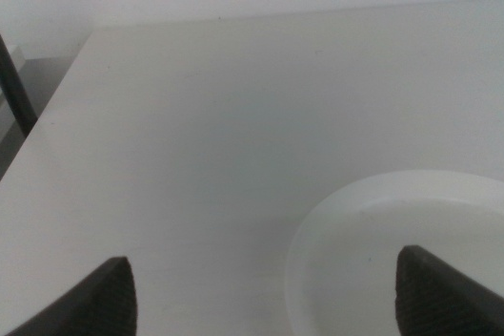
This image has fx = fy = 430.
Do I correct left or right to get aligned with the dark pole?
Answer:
Left
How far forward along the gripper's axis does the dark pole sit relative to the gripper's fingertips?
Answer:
11.8 inches
